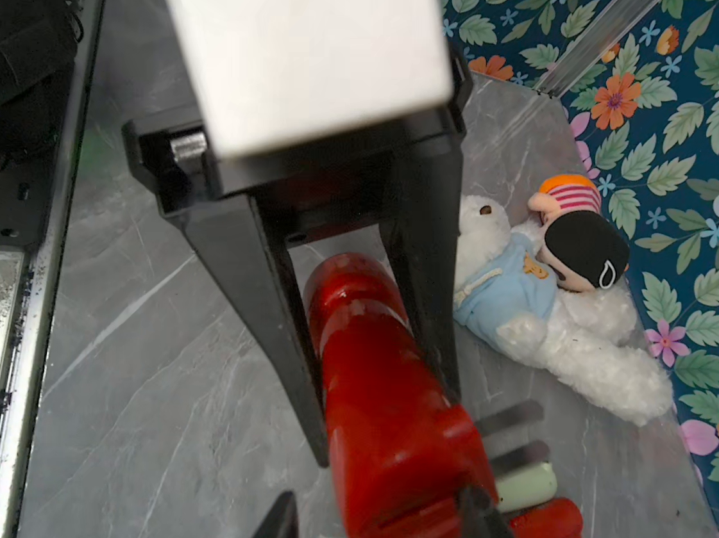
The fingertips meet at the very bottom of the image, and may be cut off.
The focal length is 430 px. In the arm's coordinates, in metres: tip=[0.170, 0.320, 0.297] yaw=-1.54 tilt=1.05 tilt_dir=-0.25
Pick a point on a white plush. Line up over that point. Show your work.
White plush: at (570, 345)
Where the gripper would land: (372, 513)
Offset right in the image ≈ 0.299 m
Offset up in the image ≈ 0.148 m
Image right, in the arm's axes = (cos(yaw), sin(yaw)) = (cos(-1.54), sin(-1.54)) = (0.031, -1.000)
Image up, in the arm's axes = (-sin(yaw), cos(yaw)) = (1.000, 0.031)
Move = offset right * image right + offset up * image up = 0.299 * (0.031, -1.000) + 0.148 * (1.000, 0.031) = (0.157, -0.294) m
New position = tip + move = (0.170, 0.320) + (0.157, -0.294) = (0.327, 0.026) m
Distance to move = sqrt(0.157^2 + (-0.294)^2) = 0.333 m
Lined up to begin with (within 0.02 m)? 0.333 >= 0.02, so no
